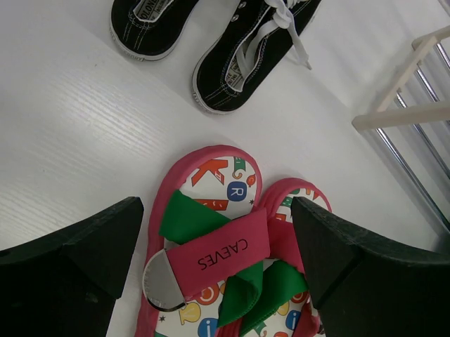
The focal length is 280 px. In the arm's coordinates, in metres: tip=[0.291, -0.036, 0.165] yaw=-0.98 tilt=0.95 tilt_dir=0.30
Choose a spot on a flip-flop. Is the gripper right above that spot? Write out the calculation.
Flip-flop: pixel (211, 189)
Where the gripper would land: (173, 189)
Gap right in the picture ~ 0.038 m
Gap up in the picture ~ 0.000 m
Picture right, in the arm's axes = (cos(yaw), sin(yaw)) = (cos(-0.98), sin(-0.98)) = (0.557, -0.830)
Picture up, in the arm's axes = (-sin(yaw), cos(yaw)) = (0.830, 0.557)
Move = gap right * picture right + gap up * picture up = 0.038 * (0.557, -0.830) + 0.000 * (0.830, 0.557) = (0.021, -0.032) m
Goal = tip + move = (0.291, -0.036) + (0.021, -0.032) = (0.312, -0.068) m
Distance to move = sqrt(0.021**2 + (-0.032)**2) = 0.038 m
Lined up (within 0.02 m)? 0.038 >= 0.02, so no
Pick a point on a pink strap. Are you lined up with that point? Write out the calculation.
Pink strap: pixel (214, 256)
Where the gripper would land: (173, 189)
Gap right in the picture ~ 0.028 m
Gap up in the picture ~ -0.056 m
Picture right, in the arm's axes = (cos(yaw), sin(yaw)) = (cos(-0.98), sin(-0.98)) = (0.557, -0.830)
Picture up, in the arm's axes = (-sin(yaw), cos(yaw)) = (0.830, 0.557)
Move = gap right * picture right + gap up * picture up = 0.028 * (0.557, -0.830) + (-0.056) * (0.830, 0.557) = (-0.031, -0.054) m
Goal = tip + move = (0.291, -0.036) + (-0.031, -0.054) = (0.260, -0.090) m
Distance to move = sqrt((-0.031)**2 + (-0.054)**2) = 0.062 m
Lined up (within 0.02 m)? 0.062 >= 0.02, so no
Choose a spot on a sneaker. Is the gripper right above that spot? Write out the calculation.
Sneaker: pixel (263, 29)
Where the gripper would land: (173, 189)
Gap right in the picture ~ 0.076 m
Gap up in the picture ~ 0.150 m
Picture right, in the arm's axes = (cos(yaw), sin(yaw)) = (cos(-0.98), sin(-0.98)) = (0.557, -0.830)
Picture up, in the arm's axes = (-sin(yaw), cos(yaw)) = (0.830, 0.557)
Move = gap right * picture right + gap up * picture up = 0.076 * (0.557, -0.830) + 0.150 * (0.830, 0.557) = (0.167, 0.020) m
Goal = tip + move = (0.291, -0.036) + (0.167, 0.020) = (0.458, -0.016) m
Distance to move = sqrt(0.167**2 + 0.020**2) = 0.168 m
Lined up (within 0.02 m)? 0.168 >= 0.02, so no
